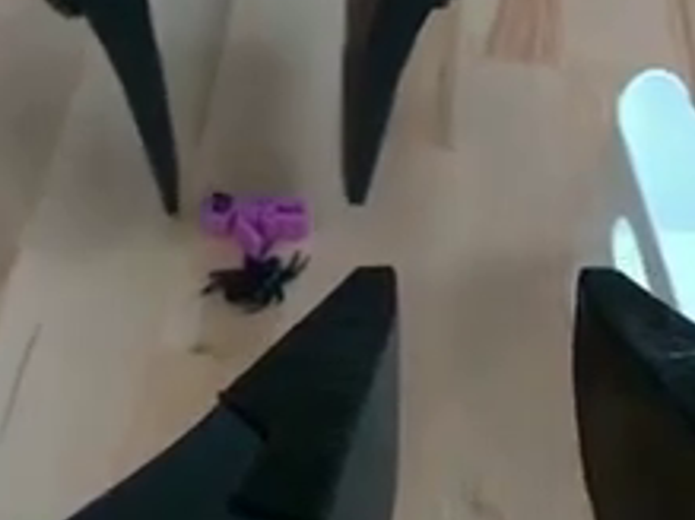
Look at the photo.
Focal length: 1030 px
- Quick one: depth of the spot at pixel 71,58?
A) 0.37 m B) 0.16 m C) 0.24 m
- A) 0.37 m
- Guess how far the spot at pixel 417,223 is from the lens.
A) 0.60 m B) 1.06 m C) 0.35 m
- C) 0.35 m
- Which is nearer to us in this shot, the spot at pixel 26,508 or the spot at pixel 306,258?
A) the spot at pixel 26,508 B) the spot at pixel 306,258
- A) the spot at pixel 26,508
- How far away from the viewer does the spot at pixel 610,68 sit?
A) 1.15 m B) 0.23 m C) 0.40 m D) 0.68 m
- C) 0.40 m
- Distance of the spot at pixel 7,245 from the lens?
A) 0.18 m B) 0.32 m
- B) 0.32 m
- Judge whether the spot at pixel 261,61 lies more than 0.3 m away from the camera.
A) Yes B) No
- A) Yes
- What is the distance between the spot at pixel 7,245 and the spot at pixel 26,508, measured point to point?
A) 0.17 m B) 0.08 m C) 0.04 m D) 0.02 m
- B) 0.08 m
